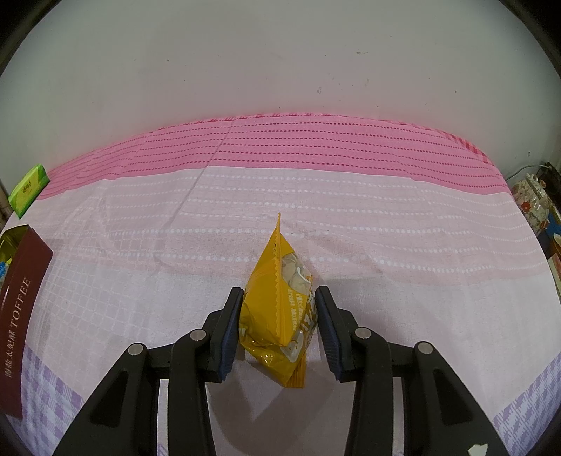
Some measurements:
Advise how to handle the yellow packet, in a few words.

Grip it gently to avoid crushing it.

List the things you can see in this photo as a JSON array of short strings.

["yellow wrapped packet", "black gripper fingers", "pink and white striped cloth", "dark brown box with lettering", "green and yellow item", "patterned packet at the right edge", "pale wall"]

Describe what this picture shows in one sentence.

Two black gripper fingers are on either side of a small, shiny yellow packet above a pink and white striped cloth, with a dark brown box at the left edge.

I need the actual distance from the yellow snack bag located at (277, 305) to point (222, 138), not the on-screen one. Give it in cm. Just the number.

23.4

